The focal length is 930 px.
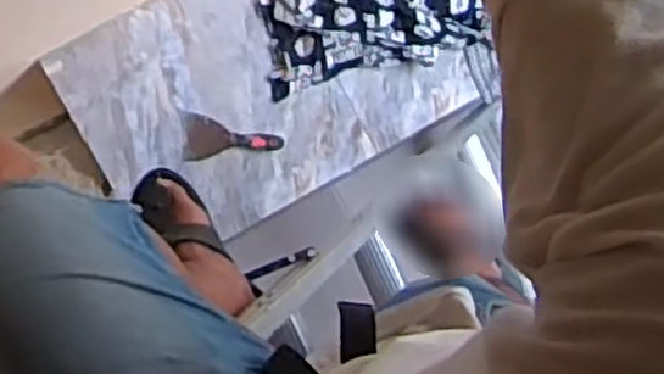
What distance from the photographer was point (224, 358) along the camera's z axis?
26.97 inches

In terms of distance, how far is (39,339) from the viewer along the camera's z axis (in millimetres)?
649

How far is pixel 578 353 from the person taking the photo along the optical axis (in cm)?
24.9

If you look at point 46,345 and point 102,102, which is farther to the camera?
point 102,102

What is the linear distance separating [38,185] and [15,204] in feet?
0.08

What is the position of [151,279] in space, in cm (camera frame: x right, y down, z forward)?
(-13.4, 6.9, 70.4)

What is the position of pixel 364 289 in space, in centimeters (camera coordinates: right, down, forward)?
(4.4, 13.7, 124.7)

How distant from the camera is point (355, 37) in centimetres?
176.0

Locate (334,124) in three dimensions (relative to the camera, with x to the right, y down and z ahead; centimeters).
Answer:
(0.5, -12.0, 178.8)

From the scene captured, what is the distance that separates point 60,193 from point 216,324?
0.499 ft

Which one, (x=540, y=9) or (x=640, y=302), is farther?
(x=540, y=9)

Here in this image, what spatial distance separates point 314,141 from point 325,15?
24.3 centimetres

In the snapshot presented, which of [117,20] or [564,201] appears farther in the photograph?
[117,20]

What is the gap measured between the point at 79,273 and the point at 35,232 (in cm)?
4.1

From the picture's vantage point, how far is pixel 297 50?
1.77 m

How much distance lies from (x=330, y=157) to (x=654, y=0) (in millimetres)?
1512

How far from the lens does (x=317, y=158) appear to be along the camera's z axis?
179.5cm

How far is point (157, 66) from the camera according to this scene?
70.34 inches

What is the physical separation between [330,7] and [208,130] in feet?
1.08

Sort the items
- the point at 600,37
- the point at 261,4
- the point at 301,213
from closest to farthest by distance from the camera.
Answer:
the point at 600,37 → the point at 261,4 → the point at 301,213

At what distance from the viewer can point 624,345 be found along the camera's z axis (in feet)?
0.79

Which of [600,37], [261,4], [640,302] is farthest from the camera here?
[261,4]

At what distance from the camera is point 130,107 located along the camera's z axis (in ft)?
5.88
